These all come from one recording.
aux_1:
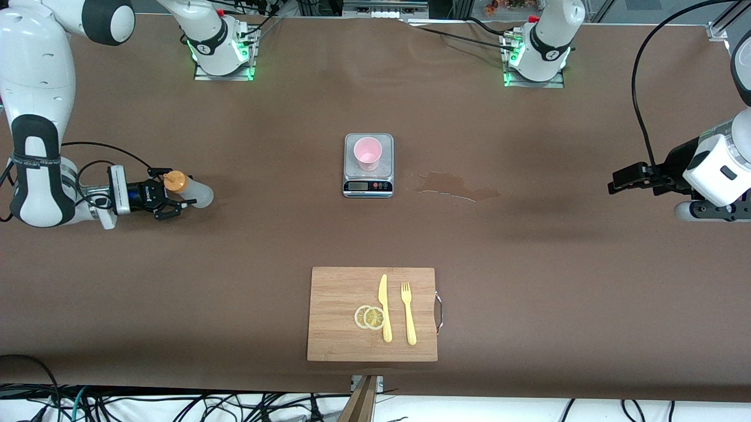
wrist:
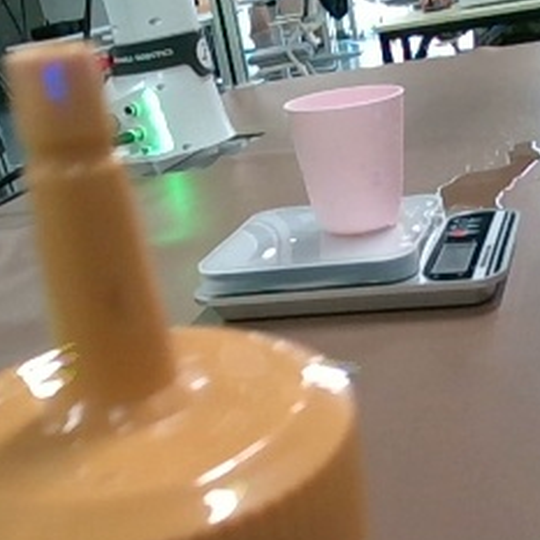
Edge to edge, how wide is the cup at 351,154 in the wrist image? about 6.5 cm
